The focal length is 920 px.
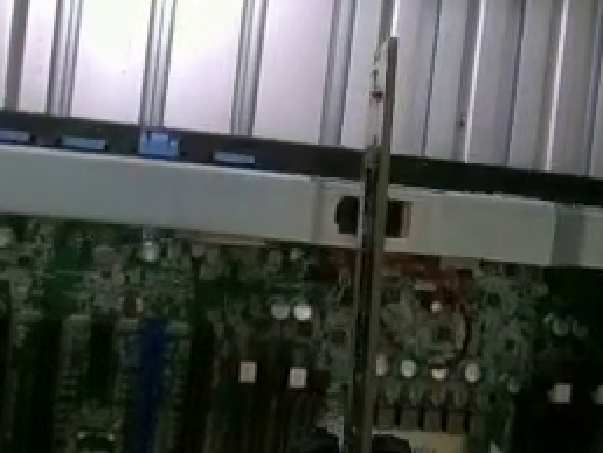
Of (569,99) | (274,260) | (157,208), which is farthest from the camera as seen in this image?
(569,99)

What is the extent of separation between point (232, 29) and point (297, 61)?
0.032 m

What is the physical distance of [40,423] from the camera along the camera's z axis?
373 mm

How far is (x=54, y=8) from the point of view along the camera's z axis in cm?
38.0

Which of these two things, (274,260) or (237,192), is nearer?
(237,192)

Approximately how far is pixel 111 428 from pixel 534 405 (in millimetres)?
184

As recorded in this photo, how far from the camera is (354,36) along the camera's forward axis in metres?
0.404

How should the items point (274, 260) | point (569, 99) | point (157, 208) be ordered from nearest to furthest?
point (157, 208), point (274, 260), point (569, 99)

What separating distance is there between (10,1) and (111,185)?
18.8cm

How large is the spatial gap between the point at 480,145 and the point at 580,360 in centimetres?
10.6

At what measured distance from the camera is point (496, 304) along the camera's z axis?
0.405 meters

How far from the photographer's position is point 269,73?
398 millimetres

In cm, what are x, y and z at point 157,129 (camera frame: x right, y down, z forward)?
(-6.0, -4.0, 38.1)

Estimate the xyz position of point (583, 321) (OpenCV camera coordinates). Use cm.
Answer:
(12.5, 4.2, 41.3)

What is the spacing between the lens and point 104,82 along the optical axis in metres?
0.385

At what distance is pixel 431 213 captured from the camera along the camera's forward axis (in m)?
0.241

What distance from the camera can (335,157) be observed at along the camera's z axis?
0.390m

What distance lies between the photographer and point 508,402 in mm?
409

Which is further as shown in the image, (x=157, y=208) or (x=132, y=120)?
(x=132, y=120)

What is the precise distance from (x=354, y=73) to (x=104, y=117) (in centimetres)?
11.0

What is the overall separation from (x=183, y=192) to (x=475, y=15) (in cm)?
23.1

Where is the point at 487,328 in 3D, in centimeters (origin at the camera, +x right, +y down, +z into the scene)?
(8.1, 4.4, 40.6)
